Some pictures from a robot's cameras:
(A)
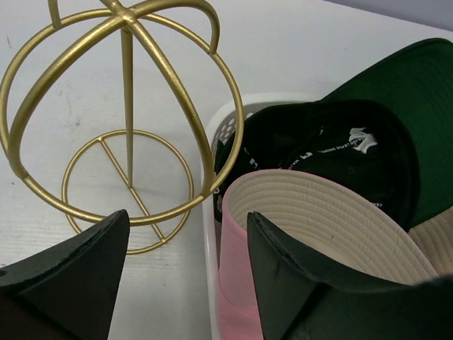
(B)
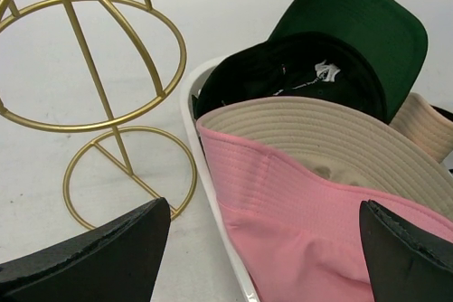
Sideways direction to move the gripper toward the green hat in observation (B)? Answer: right
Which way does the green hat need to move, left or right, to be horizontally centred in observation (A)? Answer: left
